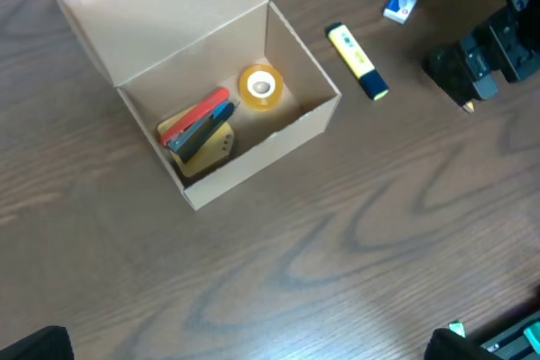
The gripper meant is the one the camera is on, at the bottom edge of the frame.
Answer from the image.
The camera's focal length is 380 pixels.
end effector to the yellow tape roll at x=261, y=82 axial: 44.0 cm
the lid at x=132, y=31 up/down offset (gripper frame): 6.7 cm up
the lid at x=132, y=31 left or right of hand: left
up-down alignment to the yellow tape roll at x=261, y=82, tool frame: 0.7 cm up
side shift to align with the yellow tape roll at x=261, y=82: 2.1 cm right
